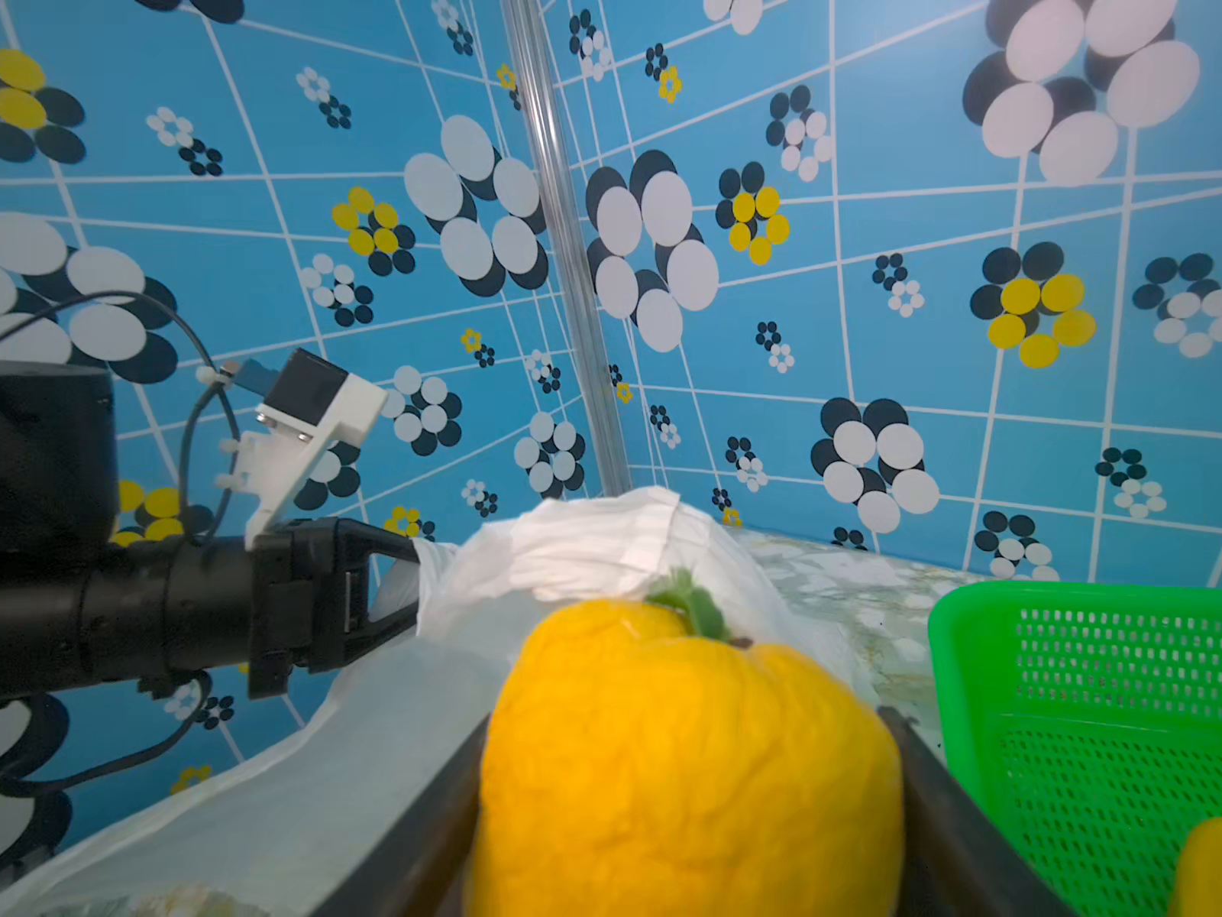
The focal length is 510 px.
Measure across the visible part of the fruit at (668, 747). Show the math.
Actual span ≈ 6.0 cm
Edges: (486, 747), (895, 747)
Span in pixels = 895 - 486 = 409 px
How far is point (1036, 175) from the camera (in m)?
0.47
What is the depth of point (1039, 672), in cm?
40.2
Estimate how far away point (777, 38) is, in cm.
57.0
